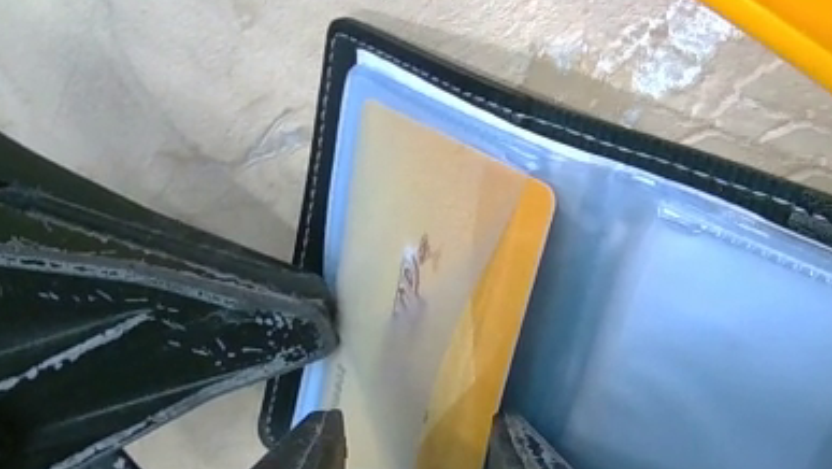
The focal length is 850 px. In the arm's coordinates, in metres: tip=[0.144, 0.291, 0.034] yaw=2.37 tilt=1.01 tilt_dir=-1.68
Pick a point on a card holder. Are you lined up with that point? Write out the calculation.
Card holder: pixel (818, 386)
Where the gripper would land if lowered vertically: (443, 422)
Offset right in the picture ≈ 0.064 m
Offset up in the picture ≈ 0.015 m
Picture right, in the arm's axes = (cos(yaw), sin(yaw)) = (cos(2.37), sin(2.37)) = (-0.717, 0.697)
Picture up, in the arm's axes = (-sin(yaw), cos(yaw)) = (-0.697, -0.717)
Move = offset right × picture right + offset up × picture up = 0.064 × (-0.717, 0.697) + 0.015 × (-0.697, -0.717) = (-0.056, 0.034) m
Target = tip + move = (0.144, 0.291) + (-0.056, 0.034) = (0.088, 0.325) m
Distance to move = √((-0.056)² + 0.034²) = 0.066 m
Lined up (within 0.02 m)? 0.066 ≥ 0.02, so no
